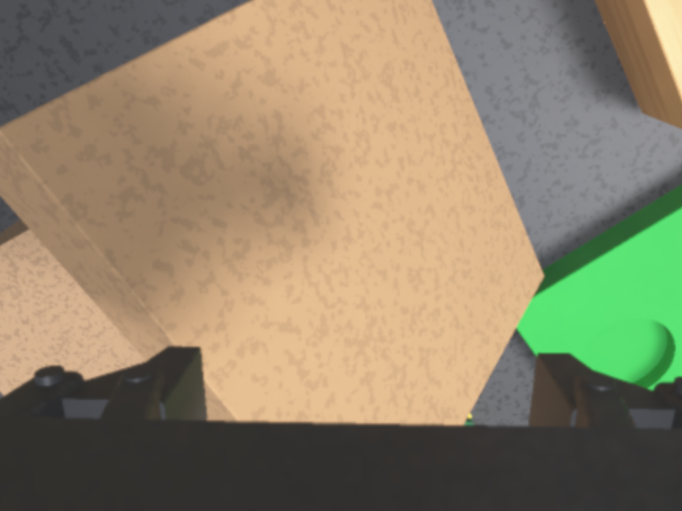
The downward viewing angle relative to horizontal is 65 deg.
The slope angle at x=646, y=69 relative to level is 90 deg.
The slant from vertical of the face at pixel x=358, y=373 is 38 deg.
